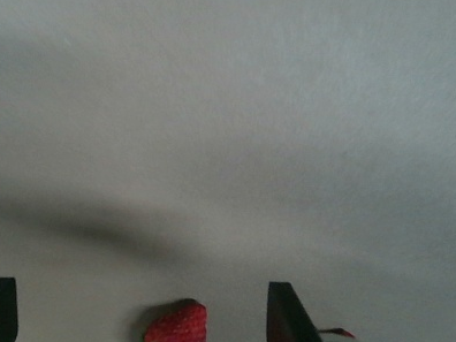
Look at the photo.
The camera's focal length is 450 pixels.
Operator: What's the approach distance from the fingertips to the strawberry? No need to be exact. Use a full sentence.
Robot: The along-axis distance from the fingertips to the strawberry works out to 4 cm.
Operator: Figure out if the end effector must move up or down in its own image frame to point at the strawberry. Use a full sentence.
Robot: To face the strawberry head-on, the arm should shift in its camera frame down.
